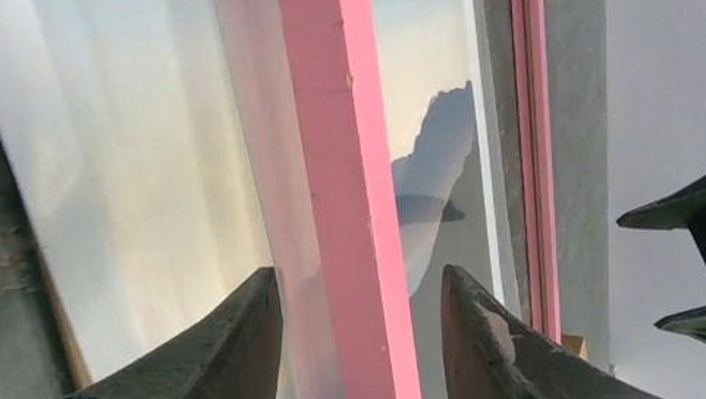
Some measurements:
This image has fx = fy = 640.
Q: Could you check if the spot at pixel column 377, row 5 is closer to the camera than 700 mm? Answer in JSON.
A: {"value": true}
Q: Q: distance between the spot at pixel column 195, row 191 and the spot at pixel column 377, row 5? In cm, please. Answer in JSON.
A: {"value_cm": 13.1}
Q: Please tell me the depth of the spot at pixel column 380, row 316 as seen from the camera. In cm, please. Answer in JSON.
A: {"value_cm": 18.9}
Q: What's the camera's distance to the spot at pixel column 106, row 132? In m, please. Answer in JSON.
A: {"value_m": 0.160}
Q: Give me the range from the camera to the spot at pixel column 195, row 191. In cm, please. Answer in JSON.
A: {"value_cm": 18.6}
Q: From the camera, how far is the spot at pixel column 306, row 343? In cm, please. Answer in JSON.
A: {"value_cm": 22.1}
